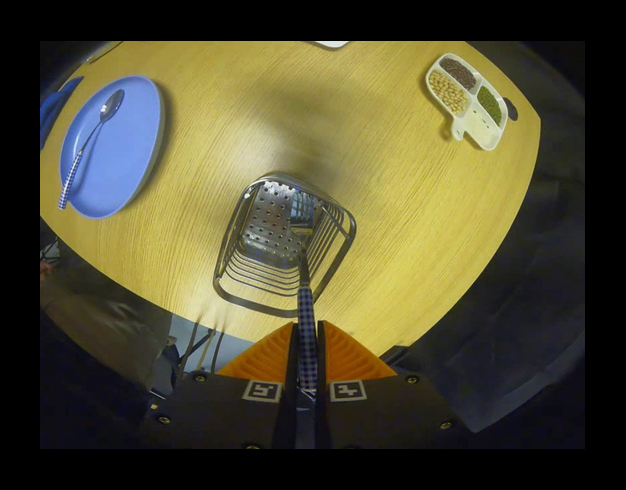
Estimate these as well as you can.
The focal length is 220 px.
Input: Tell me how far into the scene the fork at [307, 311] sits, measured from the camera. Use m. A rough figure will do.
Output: 0.14m
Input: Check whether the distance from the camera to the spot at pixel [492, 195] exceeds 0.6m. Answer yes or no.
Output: no
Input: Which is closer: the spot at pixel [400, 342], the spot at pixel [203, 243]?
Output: the spot at pixel [203, 243]
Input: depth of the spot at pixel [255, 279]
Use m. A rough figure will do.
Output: 0.25m
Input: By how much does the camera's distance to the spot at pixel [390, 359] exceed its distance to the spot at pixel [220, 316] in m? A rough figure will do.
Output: 0.10m
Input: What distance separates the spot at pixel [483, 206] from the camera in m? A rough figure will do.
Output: 0.25m
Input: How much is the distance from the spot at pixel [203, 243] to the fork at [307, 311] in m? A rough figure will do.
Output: 0.16m
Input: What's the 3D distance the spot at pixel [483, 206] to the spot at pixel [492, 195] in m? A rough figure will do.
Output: 0.03m
